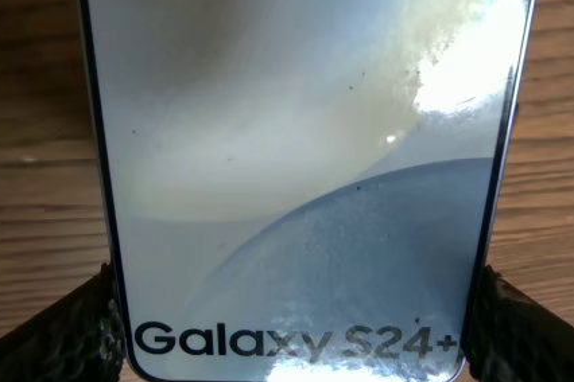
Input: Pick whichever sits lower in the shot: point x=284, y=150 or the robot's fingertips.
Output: the robot's fingertips
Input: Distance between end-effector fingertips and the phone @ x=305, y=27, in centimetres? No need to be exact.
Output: 6 centimetres
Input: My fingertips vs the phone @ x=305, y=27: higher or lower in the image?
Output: lower
